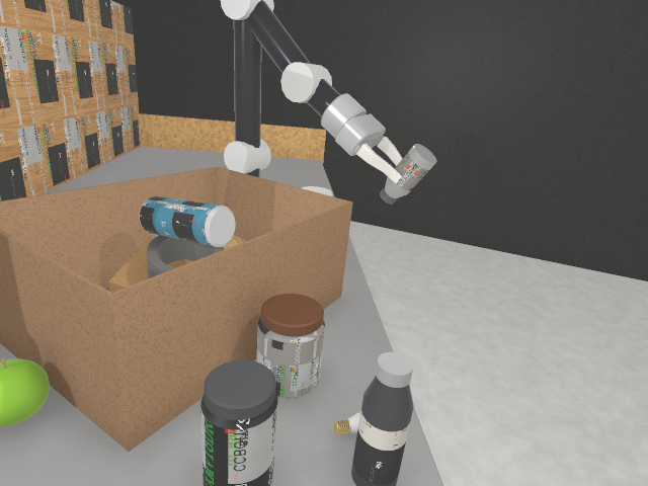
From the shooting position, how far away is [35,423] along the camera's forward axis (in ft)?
1.357

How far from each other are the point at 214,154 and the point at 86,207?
120.9 cm

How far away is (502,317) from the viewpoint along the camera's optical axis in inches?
83.47

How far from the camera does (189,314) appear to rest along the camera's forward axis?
0.412 metres

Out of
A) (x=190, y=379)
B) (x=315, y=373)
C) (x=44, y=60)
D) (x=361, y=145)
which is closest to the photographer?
(x=190, y=379)

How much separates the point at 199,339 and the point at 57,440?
159 mm

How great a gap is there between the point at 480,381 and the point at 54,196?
1.585 meters

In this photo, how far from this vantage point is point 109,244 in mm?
643

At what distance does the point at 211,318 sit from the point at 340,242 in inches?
10.63

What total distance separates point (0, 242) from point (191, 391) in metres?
0.252

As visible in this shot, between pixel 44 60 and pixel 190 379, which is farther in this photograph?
pixel 44 60

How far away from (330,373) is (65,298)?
1.013 ft

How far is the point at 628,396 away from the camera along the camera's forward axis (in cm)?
163.3

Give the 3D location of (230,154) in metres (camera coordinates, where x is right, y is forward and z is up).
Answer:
(-0.183, 0.806, 0.173)

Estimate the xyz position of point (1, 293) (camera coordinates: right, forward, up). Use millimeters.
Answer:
(-366, 467, -57)

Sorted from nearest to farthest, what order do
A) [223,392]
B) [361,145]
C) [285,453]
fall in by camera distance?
[223,392] → [285,453] → [361,145]

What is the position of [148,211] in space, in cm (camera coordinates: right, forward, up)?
(-23.6, 55.3, 4.3)

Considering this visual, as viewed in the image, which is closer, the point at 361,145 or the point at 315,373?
the point at 315,373

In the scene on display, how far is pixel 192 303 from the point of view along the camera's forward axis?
1.349 ft

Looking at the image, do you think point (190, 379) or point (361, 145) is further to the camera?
point (361, 145)

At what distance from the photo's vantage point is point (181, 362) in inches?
16.59

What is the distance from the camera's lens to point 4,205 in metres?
0.509

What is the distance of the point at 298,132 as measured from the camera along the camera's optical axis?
179.5 cm
